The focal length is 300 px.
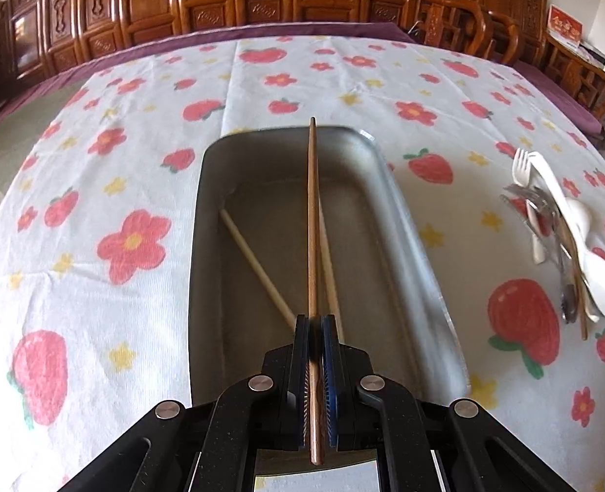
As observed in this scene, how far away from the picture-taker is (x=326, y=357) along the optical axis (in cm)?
9.1

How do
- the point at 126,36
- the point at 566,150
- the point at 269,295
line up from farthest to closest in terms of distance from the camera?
the point at 126,36 → the point at 566,150 → the point at 269,295

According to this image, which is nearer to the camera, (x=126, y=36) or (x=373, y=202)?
(x=373, y=202)

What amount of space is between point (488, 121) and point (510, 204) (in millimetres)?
174

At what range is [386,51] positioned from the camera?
0.468m

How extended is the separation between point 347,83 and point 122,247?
13.47 inches

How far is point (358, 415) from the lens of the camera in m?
0.069

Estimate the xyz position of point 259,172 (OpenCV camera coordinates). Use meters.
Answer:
(-0.034, -0.058, 0.232)

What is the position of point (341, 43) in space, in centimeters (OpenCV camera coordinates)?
(7.0, -38.7, 47.8)

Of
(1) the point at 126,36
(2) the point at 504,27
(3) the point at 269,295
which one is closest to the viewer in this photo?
(3) the point at 269,295

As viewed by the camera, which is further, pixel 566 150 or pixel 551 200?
pixel 566 150

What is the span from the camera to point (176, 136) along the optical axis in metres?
0.296

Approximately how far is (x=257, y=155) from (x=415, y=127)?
0.201m

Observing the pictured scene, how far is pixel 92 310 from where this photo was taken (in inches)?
7.16

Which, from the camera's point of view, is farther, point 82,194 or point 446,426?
point 82,194

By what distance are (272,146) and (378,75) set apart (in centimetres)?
28.9

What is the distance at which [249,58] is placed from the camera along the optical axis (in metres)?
0.425

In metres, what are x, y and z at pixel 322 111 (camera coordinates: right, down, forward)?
(0.022, -0.155, 0.321)

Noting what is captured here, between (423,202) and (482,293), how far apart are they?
0.307 ft

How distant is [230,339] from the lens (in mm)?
175

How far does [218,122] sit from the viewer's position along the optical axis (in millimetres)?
307

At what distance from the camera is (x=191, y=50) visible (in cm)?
46.8

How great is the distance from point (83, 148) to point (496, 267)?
46.9 centimetres
